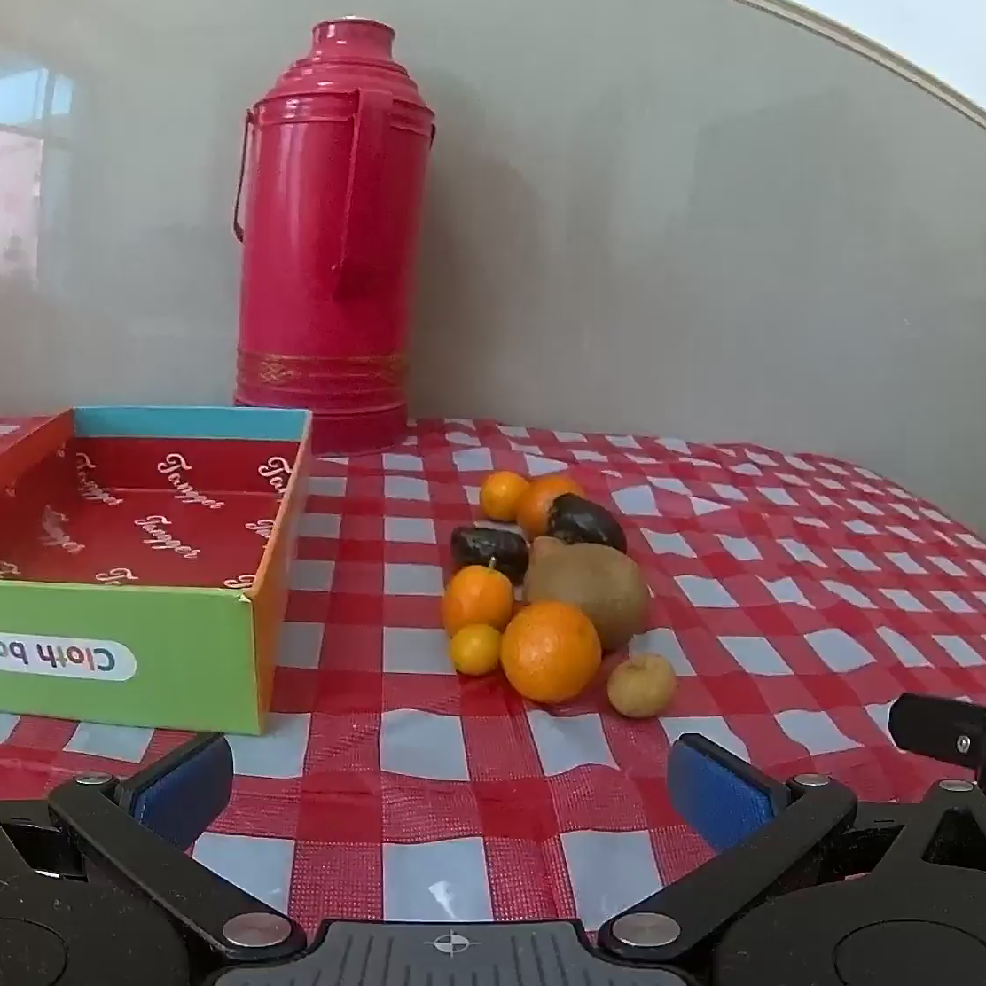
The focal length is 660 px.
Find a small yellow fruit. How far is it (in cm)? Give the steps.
Pixel: (641, 685)
Edges: (641, 653), (641, 718)
Span in pixels = 718 − 653 = 65 px
Actual span ≈ 2.5 cm
Distance = focal length × actual span / span in pixels = 660 × 2.5 / 65 = 25.4 cm
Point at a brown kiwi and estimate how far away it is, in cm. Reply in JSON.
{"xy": [589, 589], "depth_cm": 27.3}
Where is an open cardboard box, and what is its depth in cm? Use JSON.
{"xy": [70, 649], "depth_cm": 19.3}
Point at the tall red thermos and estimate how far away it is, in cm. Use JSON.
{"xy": [332, 241], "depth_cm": 42.6}
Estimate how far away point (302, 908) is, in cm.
16.2
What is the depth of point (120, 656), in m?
0.20
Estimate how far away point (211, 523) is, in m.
0.37
